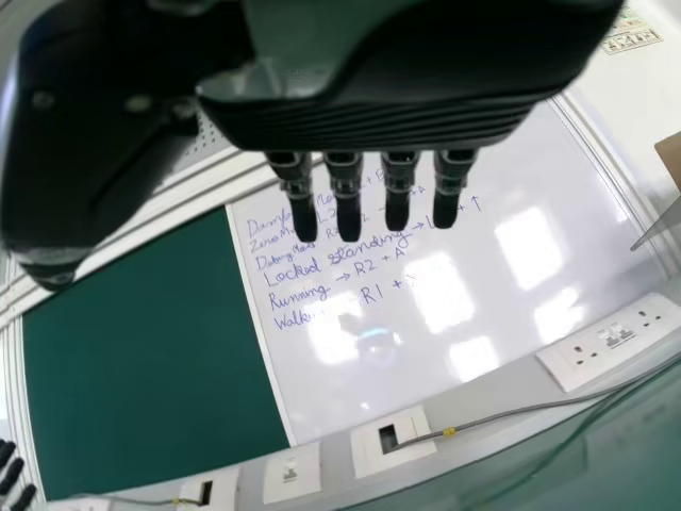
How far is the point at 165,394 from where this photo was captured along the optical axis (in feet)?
2.117

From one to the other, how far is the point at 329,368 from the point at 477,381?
227 mm

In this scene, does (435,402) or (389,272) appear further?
(389,272)

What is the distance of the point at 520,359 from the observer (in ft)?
1.741

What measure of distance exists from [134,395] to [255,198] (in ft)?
1.456

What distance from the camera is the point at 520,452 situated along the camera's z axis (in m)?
0.416

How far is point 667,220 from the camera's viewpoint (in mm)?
433

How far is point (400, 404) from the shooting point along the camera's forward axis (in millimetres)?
566

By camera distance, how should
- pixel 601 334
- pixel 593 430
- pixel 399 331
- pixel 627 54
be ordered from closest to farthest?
pixel 593 430
pixel 601 334
pixel 399 331
pixel 627 54

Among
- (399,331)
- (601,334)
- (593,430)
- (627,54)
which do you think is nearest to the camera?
(593,430)

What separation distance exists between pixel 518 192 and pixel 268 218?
449mm

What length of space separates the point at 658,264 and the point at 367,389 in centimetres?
51.0

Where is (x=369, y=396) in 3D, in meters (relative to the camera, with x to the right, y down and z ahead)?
(0.010, 0.212, 0.581)

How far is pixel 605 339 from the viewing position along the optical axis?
0.482 m

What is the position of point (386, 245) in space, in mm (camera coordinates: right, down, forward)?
(40, -17, 661)

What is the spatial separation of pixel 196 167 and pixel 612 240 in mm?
820

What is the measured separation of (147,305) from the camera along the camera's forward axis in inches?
28.31

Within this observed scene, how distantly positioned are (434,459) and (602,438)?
0.669 feet

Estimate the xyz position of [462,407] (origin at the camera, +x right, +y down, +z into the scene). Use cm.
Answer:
(13.1, 20.0, 49.9)

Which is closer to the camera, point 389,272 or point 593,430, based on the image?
point 593,430

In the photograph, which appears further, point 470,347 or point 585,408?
point 470,347

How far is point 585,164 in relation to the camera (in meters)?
0.638

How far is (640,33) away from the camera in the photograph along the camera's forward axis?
0.761m
